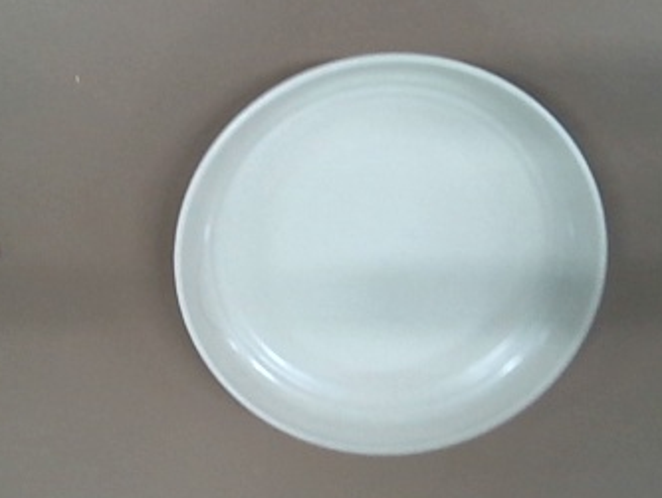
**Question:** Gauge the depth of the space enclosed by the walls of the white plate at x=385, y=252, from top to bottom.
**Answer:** 22 mm

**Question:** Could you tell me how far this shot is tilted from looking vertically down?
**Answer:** 21°

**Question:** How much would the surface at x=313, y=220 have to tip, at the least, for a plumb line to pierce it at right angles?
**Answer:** 2°

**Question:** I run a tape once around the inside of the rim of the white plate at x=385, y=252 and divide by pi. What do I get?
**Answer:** 190 mm

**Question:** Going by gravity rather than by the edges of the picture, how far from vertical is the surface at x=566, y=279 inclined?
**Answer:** 54°

